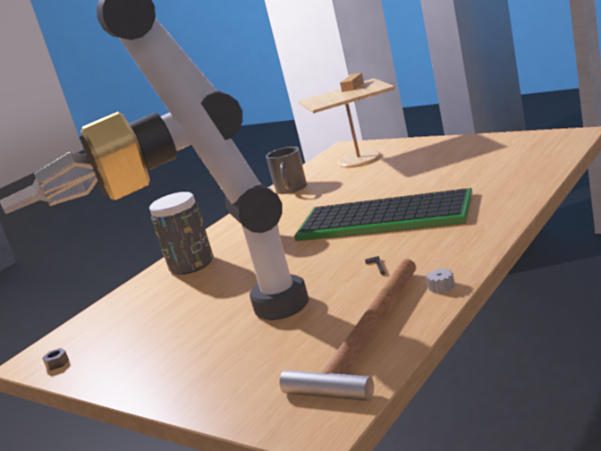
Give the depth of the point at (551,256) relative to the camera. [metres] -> 2.45 meters
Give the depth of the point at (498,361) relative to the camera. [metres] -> 1.98 meters
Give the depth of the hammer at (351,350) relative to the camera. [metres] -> 0.91 meters
